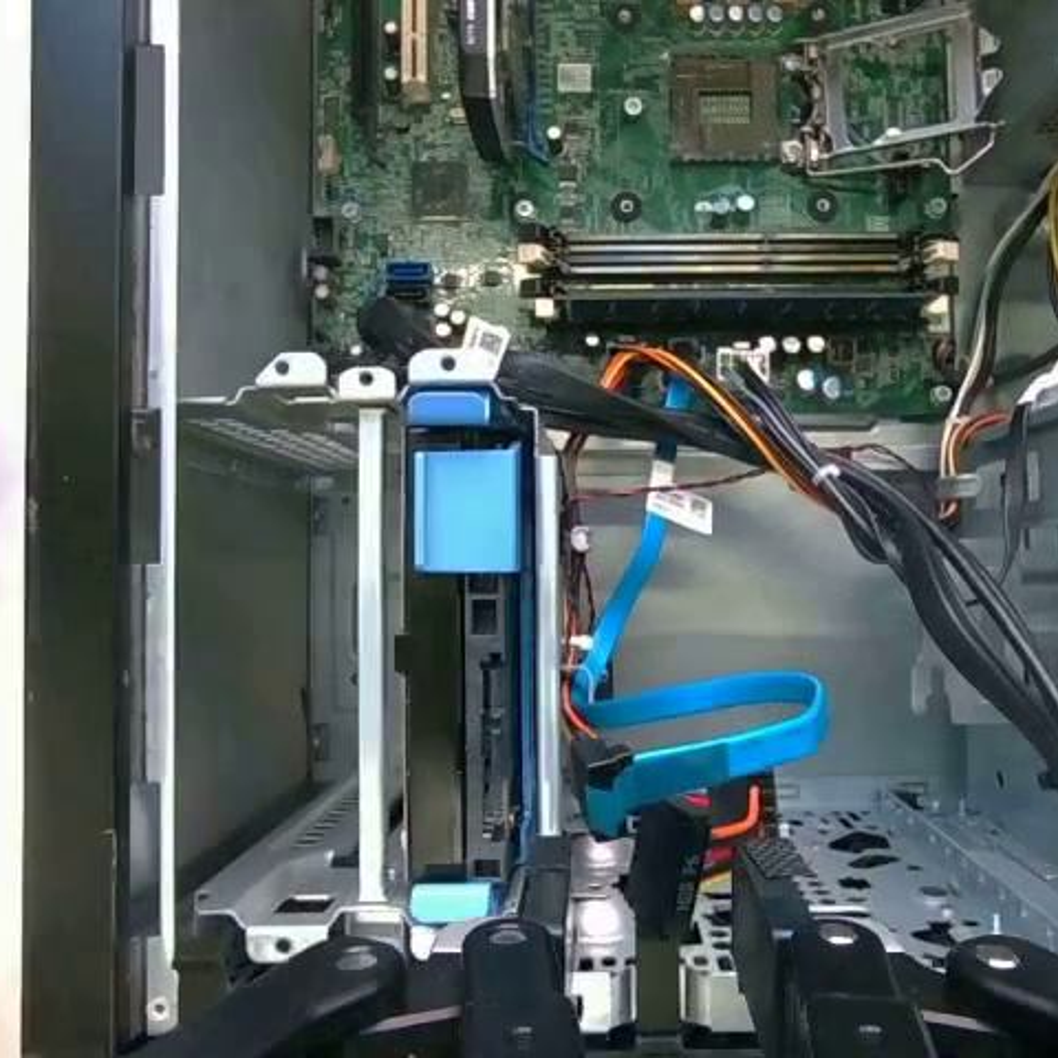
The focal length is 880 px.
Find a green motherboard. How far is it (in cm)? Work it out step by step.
Pixel: (657, 104)
Edges: (314, 209), (951, 209)
Span in the image = 951 - 314 = 637 px
Real span ≈ 24.3 cm
Distance from the camera = focal length × real span / span in the image = 880 × 24.3 / 637 = 33.6 cm
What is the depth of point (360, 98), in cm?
33.0
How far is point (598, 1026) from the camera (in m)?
0.17
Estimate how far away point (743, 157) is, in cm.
33.1
